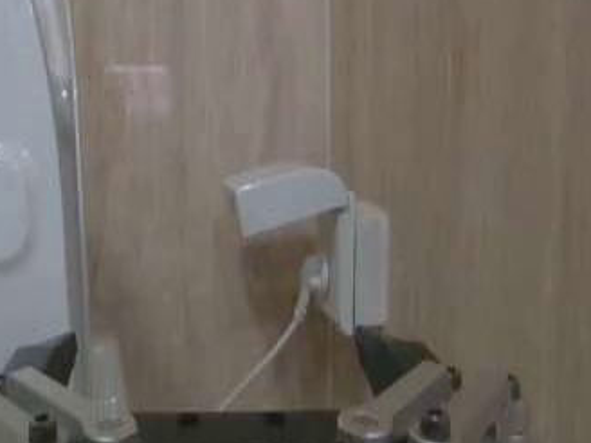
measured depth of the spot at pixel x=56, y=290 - 26.0 centimetres
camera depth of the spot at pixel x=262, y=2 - 70.4 centimetres
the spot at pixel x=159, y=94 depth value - 66.6 centimetres
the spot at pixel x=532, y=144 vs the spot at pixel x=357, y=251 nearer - the spot at pixel x=532, y=144
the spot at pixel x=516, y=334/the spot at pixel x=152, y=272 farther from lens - the spot at pixel x=152, y=272
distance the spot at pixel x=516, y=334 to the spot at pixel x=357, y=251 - 16.5 centimetres
